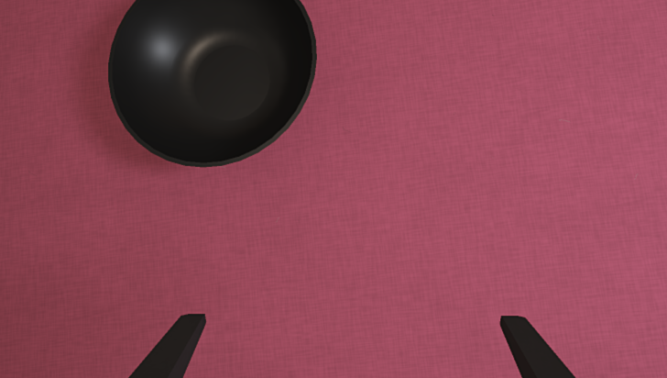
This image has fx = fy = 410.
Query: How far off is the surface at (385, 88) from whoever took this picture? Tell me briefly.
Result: Its depth is about 30 cm.
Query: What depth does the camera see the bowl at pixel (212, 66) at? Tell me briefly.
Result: Looks like 32 cm.
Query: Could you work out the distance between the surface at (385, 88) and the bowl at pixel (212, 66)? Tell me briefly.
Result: They're about 13 cm apart.
